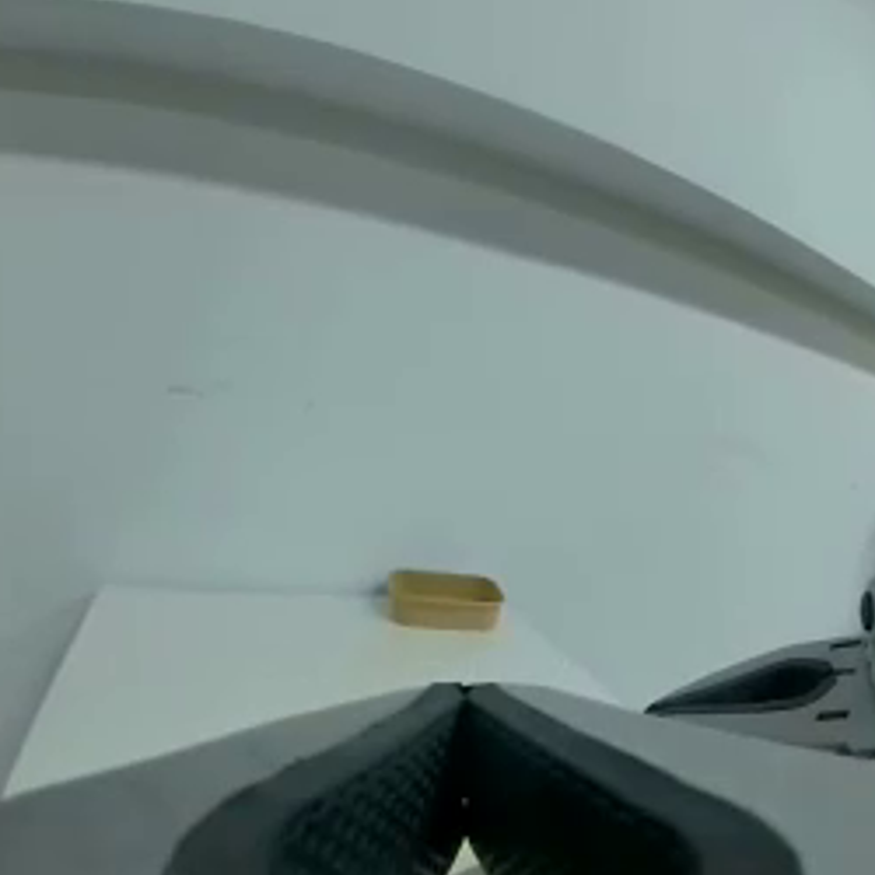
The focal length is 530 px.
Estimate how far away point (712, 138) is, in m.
0.812
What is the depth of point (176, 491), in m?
0.691
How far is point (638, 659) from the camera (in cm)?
106.1
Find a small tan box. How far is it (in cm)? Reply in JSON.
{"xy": [425, 600], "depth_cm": 72.5}
